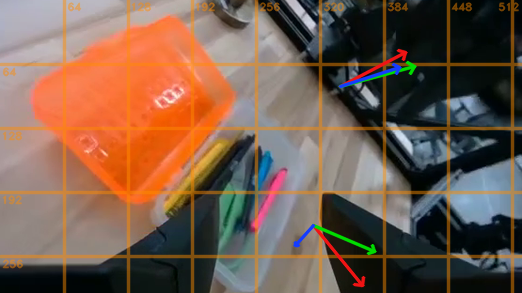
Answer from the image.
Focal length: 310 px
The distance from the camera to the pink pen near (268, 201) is 37.5 cm.
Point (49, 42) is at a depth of 30.3 cm.
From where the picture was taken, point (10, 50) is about 27.3 cm away.
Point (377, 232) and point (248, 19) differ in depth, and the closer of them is point (377, 232).
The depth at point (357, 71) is 74.7 cm.
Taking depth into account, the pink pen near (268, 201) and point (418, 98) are 20.3 cm apart.
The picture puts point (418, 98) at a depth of 24.5 cm.
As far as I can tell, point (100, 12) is 36.3 cm from the camera.
